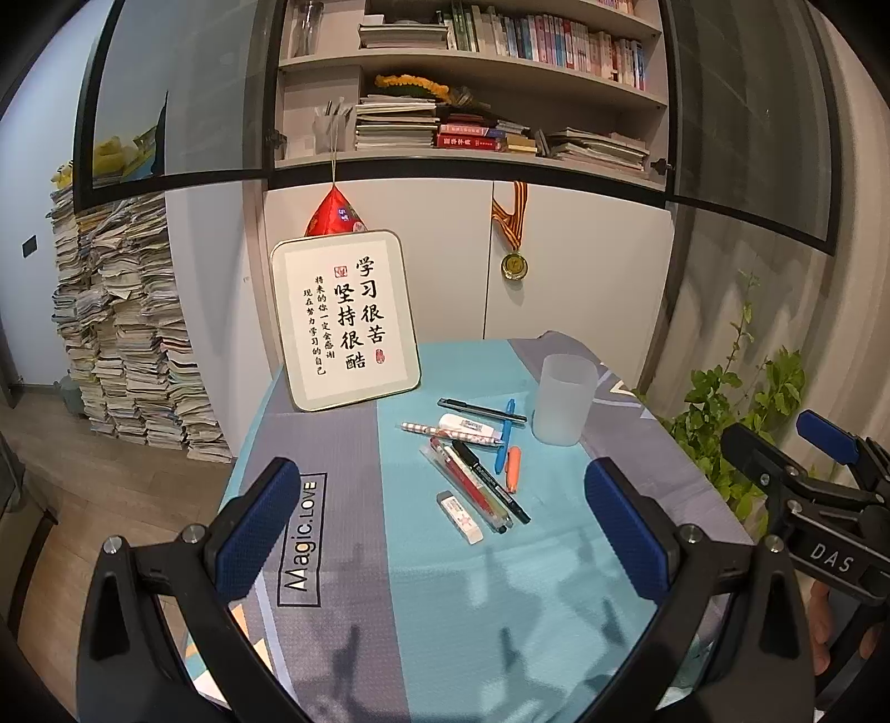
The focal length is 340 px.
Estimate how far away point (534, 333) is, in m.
0.860
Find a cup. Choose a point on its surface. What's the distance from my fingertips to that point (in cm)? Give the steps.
Where the fingertips would meet: pixel (446, 452), depth ~ 13.1 cm
Cup: pixel (554, 420), depth ~ 38.8 cm
Ahead = object depth - fingertip depth = 38.8 - 13.1 = 25.7 cm
Right of the fingertips ~ 12.8 cm
Down from the fingertips ~ 3.3 cm
Straight-line distance = sqrt(ahead**2 + right**2 + down**2) = sqrt(25.7**2 + 12.8**2 + 3.3**2) = 28.9 cm
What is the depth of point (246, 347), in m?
0.721
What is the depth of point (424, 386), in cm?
51.0
